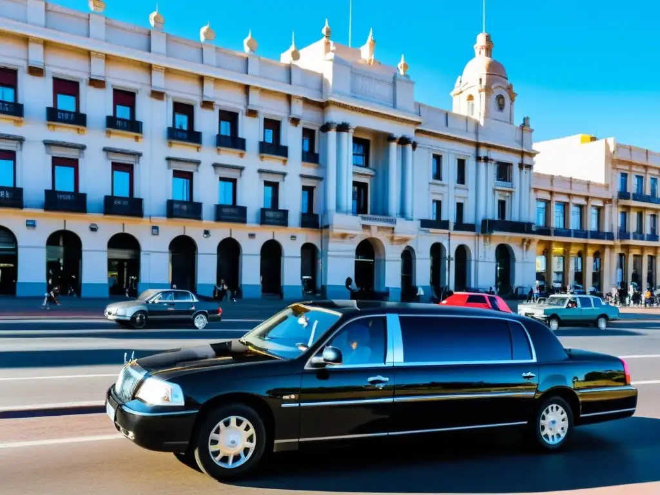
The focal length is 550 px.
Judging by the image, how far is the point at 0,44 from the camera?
27047mm

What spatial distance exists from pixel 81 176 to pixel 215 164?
766cm

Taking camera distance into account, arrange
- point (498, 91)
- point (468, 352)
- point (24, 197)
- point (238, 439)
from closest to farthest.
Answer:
point (238, 439) → point (468, 352) → point (24, 197) → point (498, 91)

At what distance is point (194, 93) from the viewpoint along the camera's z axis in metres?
32.8

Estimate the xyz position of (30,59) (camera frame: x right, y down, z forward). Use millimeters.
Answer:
(-15128, -9493, 27562)

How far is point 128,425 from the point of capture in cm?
496

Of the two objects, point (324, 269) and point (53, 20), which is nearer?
point (53, 20)

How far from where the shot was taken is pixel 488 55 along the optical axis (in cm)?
4847

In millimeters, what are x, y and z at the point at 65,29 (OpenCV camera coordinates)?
(-13740, -11330, 28328)

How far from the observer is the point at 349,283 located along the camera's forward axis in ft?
123

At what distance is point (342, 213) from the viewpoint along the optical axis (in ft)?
122

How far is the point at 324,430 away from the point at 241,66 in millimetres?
32179

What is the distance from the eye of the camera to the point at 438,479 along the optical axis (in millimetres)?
5383

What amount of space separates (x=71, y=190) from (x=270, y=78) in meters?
14.1

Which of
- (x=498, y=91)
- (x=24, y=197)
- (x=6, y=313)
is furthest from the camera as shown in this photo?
(x=498, y=91)

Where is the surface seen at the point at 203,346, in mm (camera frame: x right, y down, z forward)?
(-1439, 1130, 6230)

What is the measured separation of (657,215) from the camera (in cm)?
5966

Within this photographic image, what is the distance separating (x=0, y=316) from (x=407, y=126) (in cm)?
2936

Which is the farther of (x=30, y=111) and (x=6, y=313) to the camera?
(x=30, y=111)

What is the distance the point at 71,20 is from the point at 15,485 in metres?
29.5

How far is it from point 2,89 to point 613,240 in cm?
5368

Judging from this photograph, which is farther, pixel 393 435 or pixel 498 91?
pixel 498 91

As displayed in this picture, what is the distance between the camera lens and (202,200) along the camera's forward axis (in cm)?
3309
